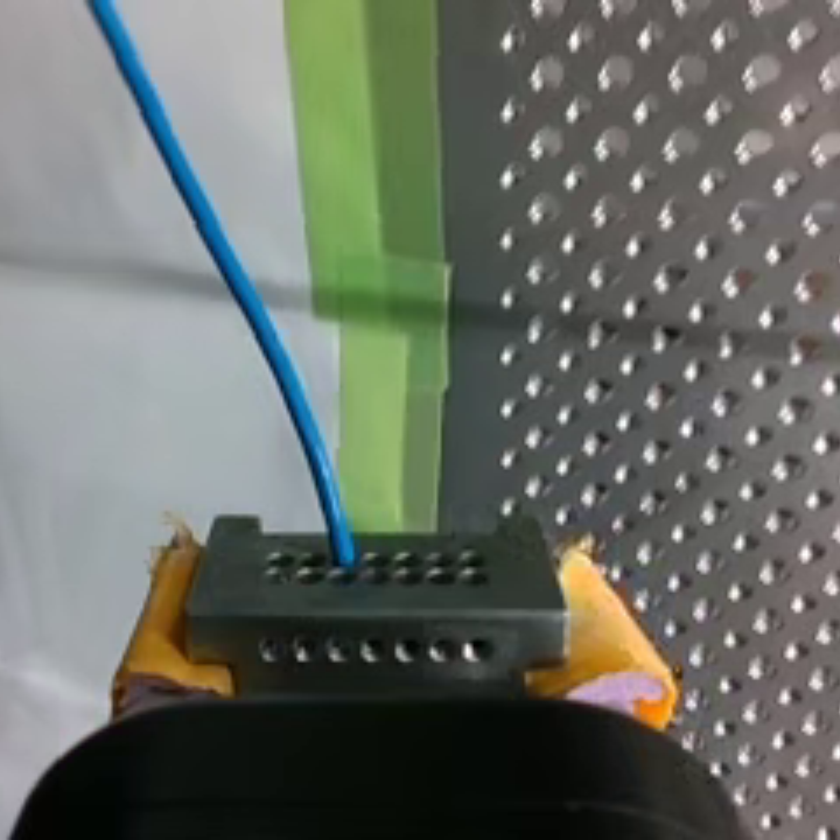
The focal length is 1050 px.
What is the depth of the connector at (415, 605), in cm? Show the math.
True size ≈ 4.0 cm
Edge pixels: (190, 605), (561, 605)
Apparent size = 561 − 190 = 371 px
Depth = focal length × true size ÷ apparent size = 1050 × 4.0 ÷ 371 = 11.3 cm
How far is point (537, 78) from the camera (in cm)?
31.3
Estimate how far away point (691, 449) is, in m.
0.346
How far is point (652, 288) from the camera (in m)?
0.328
